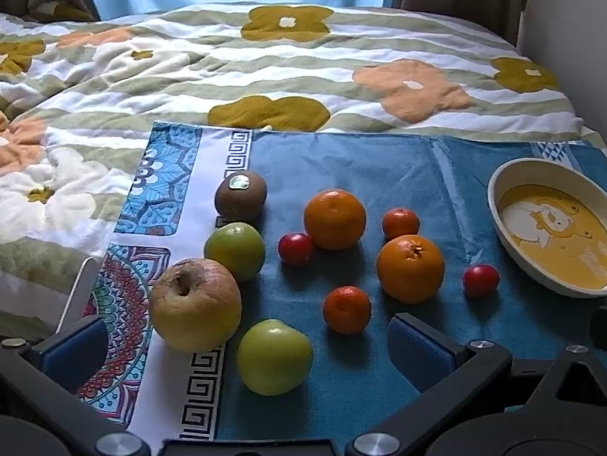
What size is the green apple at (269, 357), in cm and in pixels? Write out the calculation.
True span ≈ 5.5 cm
Endpoints: (239, 341), (305, 377)
Span in the image = √((305 − 239)² + (377 − 341)²) = 75 px
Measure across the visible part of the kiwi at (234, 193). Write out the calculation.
True span ≈ 4.8 cm
Endpoints: (218, 188), (263, 203)
Span in the image = √((263 − 218)² + (203 − 188)²) = 47 px
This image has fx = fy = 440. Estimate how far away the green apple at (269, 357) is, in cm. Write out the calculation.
Depth = focal length × true span ÷ span in the image = 440 × 5.5 ÷ 75 = 32.3 cm
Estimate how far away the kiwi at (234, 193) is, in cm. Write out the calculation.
Depth = focal length × true span ÷ span in the image = 440 × 4.8 ÷ 47 = 44.9 cm
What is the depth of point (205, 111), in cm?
94.9
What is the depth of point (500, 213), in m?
0.43
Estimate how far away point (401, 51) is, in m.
1.10
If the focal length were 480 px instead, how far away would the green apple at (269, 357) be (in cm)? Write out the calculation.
Depth = focal length × true span ÷ span in the image = 480 × 5.5 ÷ 75 = 35.2 cm
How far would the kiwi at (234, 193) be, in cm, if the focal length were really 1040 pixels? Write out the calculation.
Depth = focal length × true span ÷ span in the image = 1040 × 4.8 ÷ 47 = 106.2 cm
